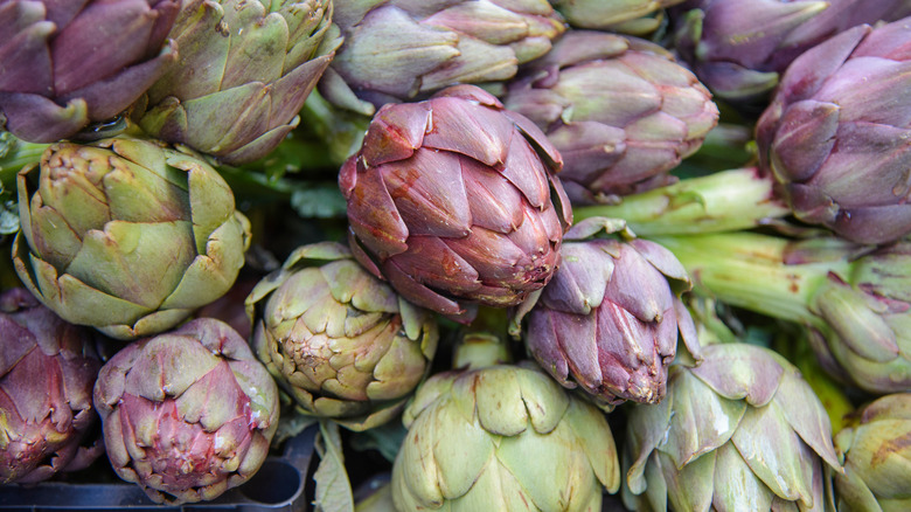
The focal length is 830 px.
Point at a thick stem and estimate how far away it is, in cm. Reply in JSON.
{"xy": [696, 205], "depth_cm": 37.1}
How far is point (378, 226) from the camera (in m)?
0.299
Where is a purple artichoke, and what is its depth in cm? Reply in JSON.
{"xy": [456, 202], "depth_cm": 29.0}
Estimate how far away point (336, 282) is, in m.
0.326
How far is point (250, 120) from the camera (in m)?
0.310
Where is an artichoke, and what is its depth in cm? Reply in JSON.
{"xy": [127, 235], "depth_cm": 28.7}
